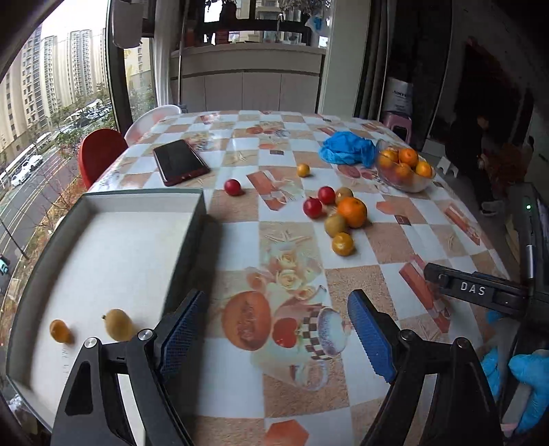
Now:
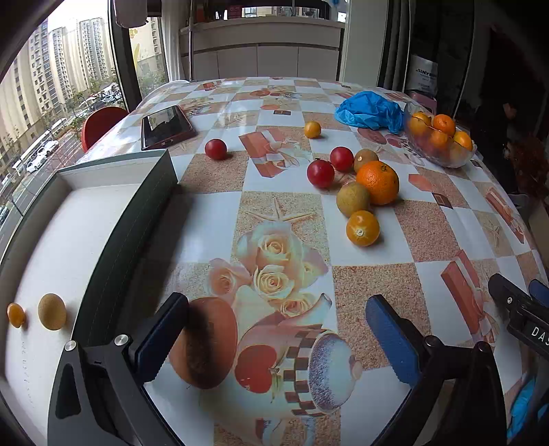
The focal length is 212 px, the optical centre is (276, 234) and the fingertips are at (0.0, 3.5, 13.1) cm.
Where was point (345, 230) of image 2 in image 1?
[331, 245]
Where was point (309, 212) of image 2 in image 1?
[306, 235]
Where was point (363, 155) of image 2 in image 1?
[342, 192]
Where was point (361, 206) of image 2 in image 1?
[341, 229]
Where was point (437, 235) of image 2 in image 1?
[397, 245]
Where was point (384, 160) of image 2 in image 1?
[357, 193]
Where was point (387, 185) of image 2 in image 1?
[359, 214]
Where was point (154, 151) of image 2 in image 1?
[187, 189]
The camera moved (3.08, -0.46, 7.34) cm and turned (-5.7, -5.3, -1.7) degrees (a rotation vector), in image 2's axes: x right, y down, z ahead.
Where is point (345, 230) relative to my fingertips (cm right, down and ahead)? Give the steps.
Match in image 1: (331, 245)
Lens distortion: small
Corrected for the turn = (331, 245) rotated by (5.7, 5.3, 1.7) degrees = (352, 226)
Disparity in x = 352 - 345 = 7 px, too small to triangulate
Depth by eye: about 14.8 cm
Right of the camera: about 5.0 cm
Down from the camera: about -0.3 cm
From the fingertips = (right, down, depth) - fingertips = (5.0, -0.3, 14.8) - (0.0, 3.5, 13.1) = (5.0, -3.8, 1.7) cm
Would closing now pinch that exact spot? no
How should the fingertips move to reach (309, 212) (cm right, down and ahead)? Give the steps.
Match in image 1: (306, 235)
Lens distortion: small
Corrected for the turn = (306, 235) rotated by (5.7, 5.3, 1.7) degrees = (327, 215)
Disparity in x = 327 - 309 = 18 px
Pixels from centre = 327 - 276 = 51 px
Depth = (focal length * move right - pixels from centre * move ahead) / disparity = (212 * 3.08 - 51 * 7.34) / 18 = (652.96 - 374.34) / 18 = 278.62 / 18 = 15.5 cm
Right of the camera = (x - centre x) * depth / focal length = (309 - 276) * 15.5 / 212 = 2.4 cm
Down from the camera = (y - centre y) * depth / focal length = (212 - 234) * 15.5 / 212 = -1.6 cm
From the fingertips = (right, down, depth) - fingertips = (2.4, -1.6, 15.5) - (0.0, 3.5, 13.1) = (2.4, -5.1, 2.4) cm
Would closing now pinch that exact spot? no
